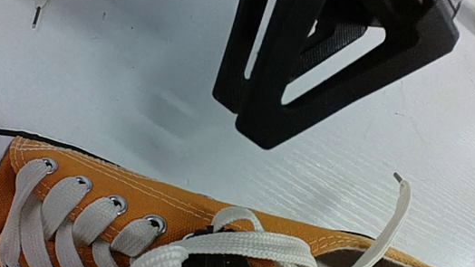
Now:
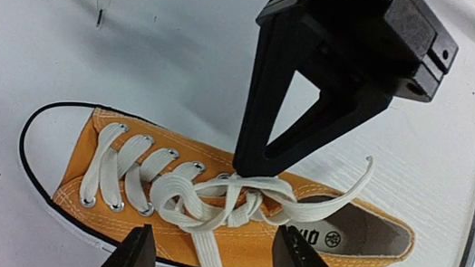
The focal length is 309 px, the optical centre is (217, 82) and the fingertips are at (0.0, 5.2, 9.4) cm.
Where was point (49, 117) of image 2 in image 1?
out of view
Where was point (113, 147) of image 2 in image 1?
[36, 195]
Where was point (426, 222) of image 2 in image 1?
[443, 245]
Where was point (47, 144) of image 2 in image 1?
out of view
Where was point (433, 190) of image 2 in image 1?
[448, 208]
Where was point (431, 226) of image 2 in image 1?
[448, 250]
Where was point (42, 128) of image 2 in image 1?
out of view
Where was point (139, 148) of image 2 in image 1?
[70, 198]
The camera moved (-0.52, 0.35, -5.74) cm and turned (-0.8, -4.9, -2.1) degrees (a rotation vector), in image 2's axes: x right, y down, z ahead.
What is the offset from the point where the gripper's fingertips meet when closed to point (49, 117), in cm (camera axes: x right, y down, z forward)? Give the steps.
In image 1: out of view, so can't triangulate
Estimated depth ≈ 17.0 cm
Right of the camera ≈ -10.4 cm
Down from the camera ≈ 2.2 cm
From the fingertips = (right, down, depth) − fingertips = (-10.4, 2.2, 17.0) − (0.0, 5.2, 9.4) = (-10.4, -3.0, 7.6) cm
Between the fingers? no
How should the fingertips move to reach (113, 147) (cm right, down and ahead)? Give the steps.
In image 1: (36, 195)
Lens distortion: too large to triangulate
Estimated depth ≈ 16.4 cm
Right of the camera ≈ -5.8 cm
Down from the camera ≈ 3.6 cm
From the fingertips = (right, down, depth) − fingertips = (-5.8, 3.6, 16.4) − (0.0, 5.2, 9.4) = (-5.8, -1.6, 7.0) cm
Between the fingers? no
